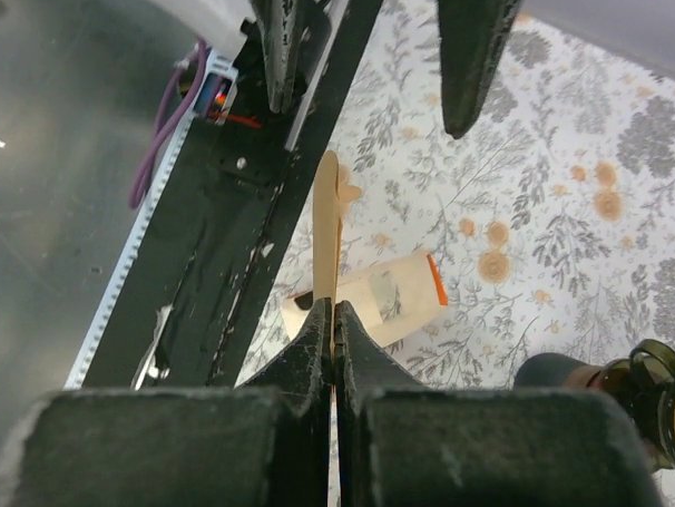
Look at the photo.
1. Which is nearer to us in this shot, the spot at pixel (71, 218) or the spot at pixel (632, 119)?
the spot at pixel (71, 218)
2. Which is nearer to us in this shot, the spot at pixel (672, 29) or the spot at pixel (205, 357)?
the spot at pixel (205, 357)
3. The spot at pixel (441, 369) is how far from the camera? (Unit: cm)
48.0 centimetres
4. What distance separates the spot at pixel (672, 29) from the spot at pixel (441, 369)? (Unit: cm)
57.3 centimetres
